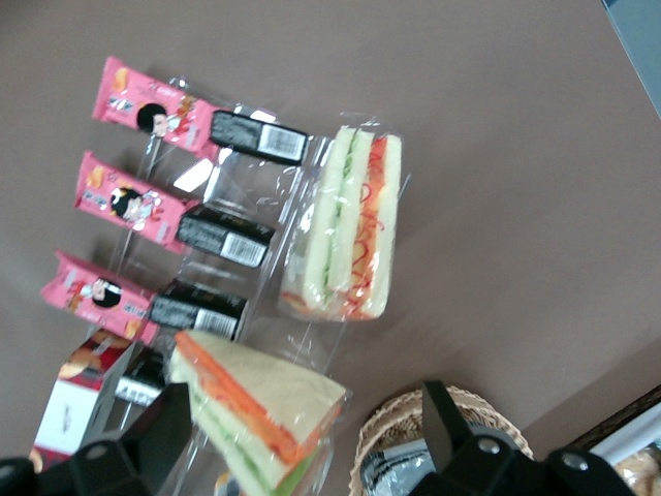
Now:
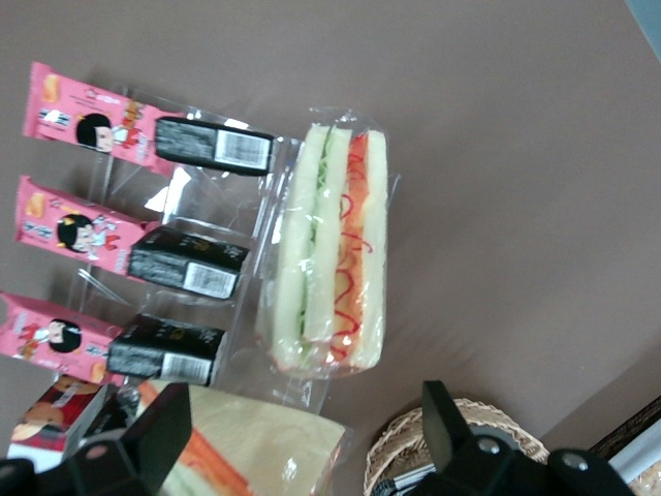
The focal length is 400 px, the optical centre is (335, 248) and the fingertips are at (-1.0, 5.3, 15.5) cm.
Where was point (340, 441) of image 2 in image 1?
[341, 398]
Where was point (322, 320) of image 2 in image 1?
[343, 274]
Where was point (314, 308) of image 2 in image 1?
[336, 265]
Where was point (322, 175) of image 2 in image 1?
[348, 167]
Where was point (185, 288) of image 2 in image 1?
[221, 255]
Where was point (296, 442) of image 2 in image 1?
[306, 390]
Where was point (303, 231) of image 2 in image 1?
[330, 208]
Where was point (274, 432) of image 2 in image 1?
[287, 381]
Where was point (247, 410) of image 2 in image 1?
[265, 362]
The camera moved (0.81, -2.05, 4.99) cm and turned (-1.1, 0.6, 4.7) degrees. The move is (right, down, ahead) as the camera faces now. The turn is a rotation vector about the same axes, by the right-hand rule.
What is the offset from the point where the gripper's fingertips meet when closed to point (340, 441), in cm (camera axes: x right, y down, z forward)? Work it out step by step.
Same point in image 1: (341, 398)
Lens distortion: small
Corrected for the turn = (341, 398) rotated by (1.1, -0.6, -4.7) degrees = (349, 388)
Parallax in y = 388 − 441 = -53 px
Pixels from centre = 388 − 248 = 140 px
Depth = (focal length × move down − pixels from centre × move ahead) / parallax = (400 × (-2.05) − 140 × 4.99) / (-53) = (-820 − 698.6) / (-53) = -1518.6 / (-53) = 28.7 cm
Right of the camera ≈ 0.4 cm
Down from the camera ≈ 14.0 cm
Offset = (right, down, depth) − fingertips = (0.4, 14.0, 28.7) − (-1.0, 5.3, 15.5) = (1.4, 8.7, 13.2) cm
Is that point where the fingertips would close? no
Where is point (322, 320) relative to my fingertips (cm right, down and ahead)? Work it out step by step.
Same point in image 1: (343, 274)
Lens distortion: small
Corrected for the turn = (343, 274) rotated by (1.1, -0.6, -4.7) degrees = (341, 266)
Parallax in y = 266 − 320 = -54 px
Pixels from centre = 266 − 248 = 18 px
Depth = (focal length × move down − pixels from centre × move ahead) / parallax = (400 × (-2.05) − 18 × 4.99) / (-54) = (-820 − 89.82) / (-54) = -909.82 / (-54) = 16.8 cm
Right of the camera = (x − centre x) × depth / focal length = (322 − 335) × 16.8 / 400 = -0.5 cm
Down from the camera = (y − centre y) × depth / focal length = (320 − 248) × 16.8 / 400 = 3.0 cm
Offset = (right, down, depth) − fingertips = (-0.5, 3.0, 16.8) − (-1.0, 5.3, 15.5) = (0.5, -2.3, 1.3) cm
Is that point where the fingertips would close? no
